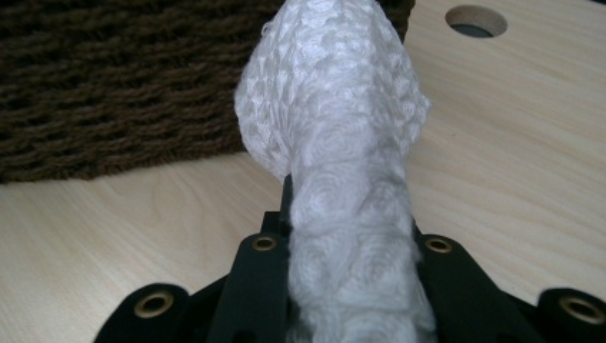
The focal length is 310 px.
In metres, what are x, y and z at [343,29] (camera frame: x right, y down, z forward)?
(0.012, -0.041, 0.090)

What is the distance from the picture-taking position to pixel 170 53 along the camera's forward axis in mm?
133

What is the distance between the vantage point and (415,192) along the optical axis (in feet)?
0.575

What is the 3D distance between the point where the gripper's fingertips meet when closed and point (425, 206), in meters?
0.083

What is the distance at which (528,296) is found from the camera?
0.142 m

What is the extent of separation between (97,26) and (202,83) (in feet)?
0.148

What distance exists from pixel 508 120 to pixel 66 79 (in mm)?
248

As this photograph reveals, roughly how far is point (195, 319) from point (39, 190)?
0.182 m

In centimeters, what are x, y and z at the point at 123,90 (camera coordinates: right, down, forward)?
(-8.4, -3.8, 14.4)

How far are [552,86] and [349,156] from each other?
22.8 cm

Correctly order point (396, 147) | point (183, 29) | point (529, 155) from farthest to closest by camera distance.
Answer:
point (529, 155) → point (183, 29) → point (396, 147)

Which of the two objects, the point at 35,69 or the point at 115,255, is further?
the point at 115,255

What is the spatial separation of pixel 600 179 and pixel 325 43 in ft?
0.622

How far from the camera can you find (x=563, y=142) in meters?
0.192

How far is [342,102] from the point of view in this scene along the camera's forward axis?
0.264 feet

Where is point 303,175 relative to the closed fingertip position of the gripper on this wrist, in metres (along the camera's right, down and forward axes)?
(-0.009, -0.006, -0.036)

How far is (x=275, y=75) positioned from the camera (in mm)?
100

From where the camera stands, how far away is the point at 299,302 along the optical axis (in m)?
0.062

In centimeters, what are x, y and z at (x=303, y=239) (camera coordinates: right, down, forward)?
(0.0, 1.5, 6.9)

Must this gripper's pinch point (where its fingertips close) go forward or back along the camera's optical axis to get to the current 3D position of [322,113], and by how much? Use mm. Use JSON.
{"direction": "back", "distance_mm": 32}

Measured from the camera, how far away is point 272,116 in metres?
0.104

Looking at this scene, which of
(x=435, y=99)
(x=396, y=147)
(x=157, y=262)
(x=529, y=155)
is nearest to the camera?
(x=396, y=147)

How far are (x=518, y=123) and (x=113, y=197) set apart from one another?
10.08 inches

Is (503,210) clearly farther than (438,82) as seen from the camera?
No

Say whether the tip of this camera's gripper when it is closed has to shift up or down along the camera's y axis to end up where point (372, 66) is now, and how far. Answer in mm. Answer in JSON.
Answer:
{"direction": "up", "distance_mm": 35}

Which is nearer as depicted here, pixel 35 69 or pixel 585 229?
pixel 35 69

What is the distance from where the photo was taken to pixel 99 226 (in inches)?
6.72
